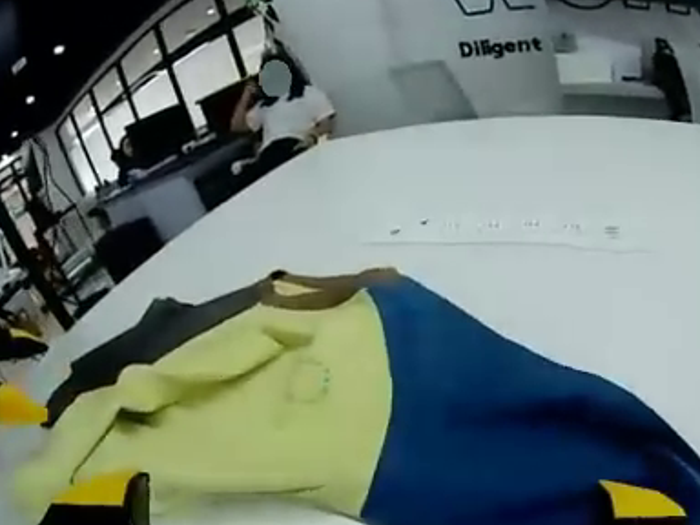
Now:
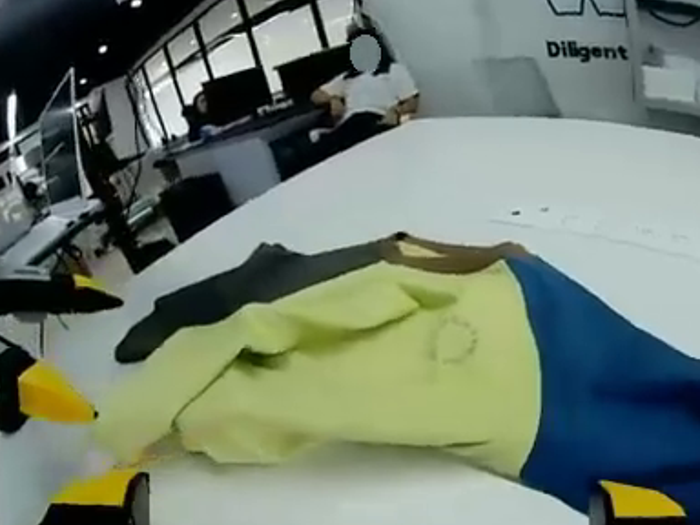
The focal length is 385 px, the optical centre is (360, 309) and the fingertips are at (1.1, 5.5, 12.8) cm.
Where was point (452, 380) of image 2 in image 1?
[307, 421]
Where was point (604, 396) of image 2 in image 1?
[458, 423]
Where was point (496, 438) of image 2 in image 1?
[342, 478]
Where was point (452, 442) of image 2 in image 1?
[305, 485]
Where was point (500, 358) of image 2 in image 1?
[350, 394]
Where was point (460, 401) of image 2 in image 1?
[309, 443]
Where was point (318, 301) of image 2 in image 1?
[193, 355]
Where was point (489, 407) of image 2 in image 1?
[338, 446]
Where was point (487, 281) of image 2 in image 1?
[345, 314]
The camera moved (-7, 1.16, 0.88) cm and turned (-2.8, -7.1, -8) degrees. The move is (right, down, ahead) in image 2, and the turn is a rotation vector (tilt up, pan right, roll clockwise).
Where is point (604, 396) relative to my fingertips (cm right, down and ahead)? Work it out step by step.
Match in image 1: (458, 423)
Lens distortion: too large to triangulate
Depth ≈ 18.4 cm
Right of the camera ≈ 13.9 cm
Down from the camera ≈ 5.0 cm
From the fingertips = (right, down, depth) - fingertips = (13.9, 5.0, 18.4) - (1.1, 5.5, 12.8) = (12.8, -0.5, 5.6) cm
Between the fingers? no
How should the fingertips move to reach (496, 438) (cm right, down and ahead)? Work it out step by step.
Match in image 1: (342, 478)
Lens distortion: too large to triangulate
Depth ≈ 18.4 cm
Right of the camera ≈ 7.1 cm
Down from the camera ≈ 6.7 cm
From the fingertips = (right, down, depth) - fingertips = (7.1, 6.7, 18.4) - (1.1, 5.5, 12.8) = (6.0, 1.2, 5.6) cm
Between the fingers? no
